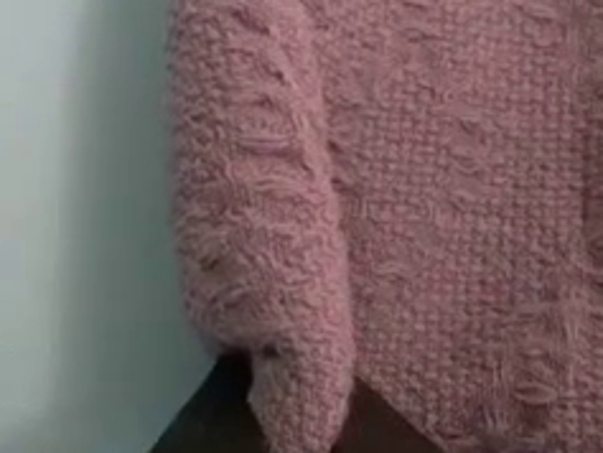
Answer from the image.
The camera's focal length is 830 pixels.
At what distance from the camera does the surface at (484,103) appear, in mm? 141 mm.
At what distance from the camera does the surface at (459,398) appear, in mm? 127 mm.
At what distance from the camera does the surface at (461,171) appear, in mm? 136 mm.
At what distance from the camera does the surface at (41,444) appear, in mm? 96 mm.
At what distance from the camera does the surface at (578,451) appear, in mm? 127 mm.
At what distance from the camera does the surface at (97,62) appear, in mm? 113 mm.
